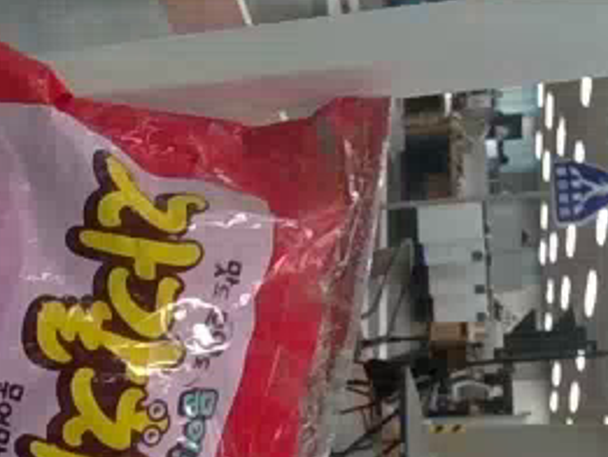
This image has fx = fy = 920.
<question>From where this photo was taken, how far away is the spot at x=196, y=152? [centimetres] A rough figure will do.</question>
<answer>20 cm</answer>
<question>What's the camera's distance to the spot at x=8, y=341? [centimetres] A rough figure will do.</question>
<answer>17 cm</answer>
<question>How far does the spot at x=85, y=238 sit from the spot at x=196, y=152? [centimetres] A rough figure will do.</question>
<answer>3 cm</answer>
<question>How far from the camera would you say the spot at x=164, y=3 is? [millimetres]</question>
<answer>3512 mm</answer>
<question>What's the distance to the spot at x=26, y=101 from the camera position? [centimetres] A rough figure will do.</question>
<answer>19 cm</answer>
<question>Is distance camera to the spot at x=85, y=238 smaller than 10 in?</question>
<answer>yep</answer>
